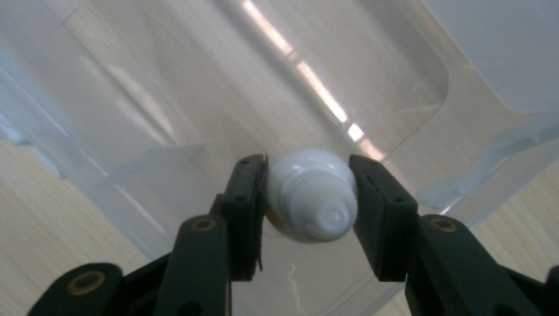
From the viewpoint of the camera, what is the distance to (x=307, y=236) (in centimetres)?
7.5

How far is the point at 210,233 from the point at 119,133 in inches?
6.44

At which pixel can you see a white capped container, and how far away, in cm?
[310, 194], 7.4 cm

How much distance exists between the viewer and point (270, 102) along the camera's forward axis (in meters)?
0.20

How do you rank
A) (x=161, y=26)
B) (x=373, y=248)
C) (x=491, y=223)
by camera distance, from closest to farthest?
1. (x=373, y=248)
2. (x=161, y=26)
3. (x=491, y=223)

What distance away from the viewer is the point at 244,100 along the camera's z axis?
0.20 m

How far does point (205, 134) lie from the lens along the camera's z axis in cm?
19.8

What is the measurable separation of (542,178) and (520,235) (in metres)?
0.04

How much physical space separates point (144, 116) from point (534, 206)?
28.9cm

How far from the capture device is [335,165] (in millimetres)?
89

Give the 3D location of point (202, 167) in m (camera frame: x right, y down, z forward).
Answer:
(-0.053, 0.007, 0.200)

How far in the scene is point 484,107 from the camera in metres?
0.20

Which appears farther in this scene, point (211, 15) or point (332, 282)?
point (332, 282)

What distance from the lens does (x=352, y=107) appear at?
7.83 inches

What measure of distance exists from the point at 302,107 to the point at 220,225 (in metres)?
0.14

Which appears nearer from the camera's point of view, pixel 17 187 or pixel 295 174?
pixel 295 174

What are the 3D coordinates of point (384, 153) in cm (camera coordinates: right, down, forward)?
(7.4, -0.3, 20.3)

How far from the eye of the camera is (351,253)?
0.686 ft
